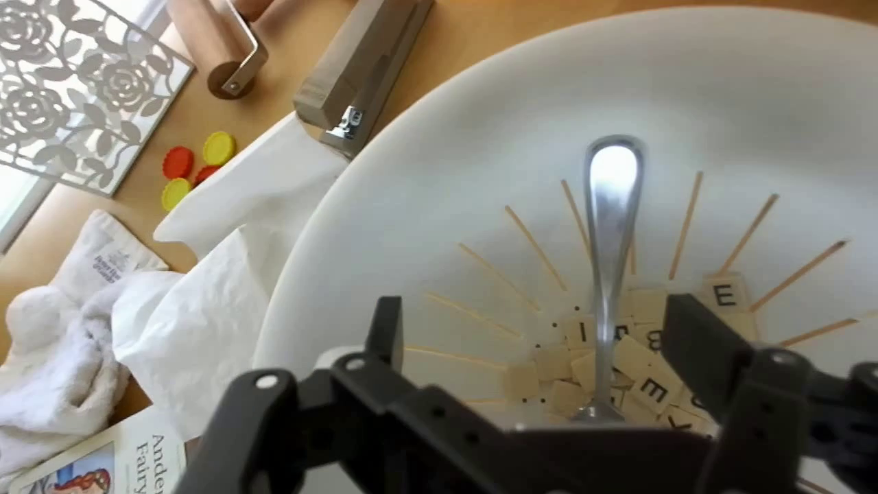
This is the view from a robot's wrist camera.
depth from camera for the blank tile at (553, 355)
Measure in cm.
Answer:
about 28.5 centimeters
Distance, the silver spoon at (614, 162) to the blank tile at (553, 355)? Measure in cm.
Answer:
about 12.6 centimeters
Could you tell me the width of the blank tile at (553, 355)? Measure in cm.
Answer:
about 1.9 centimeters
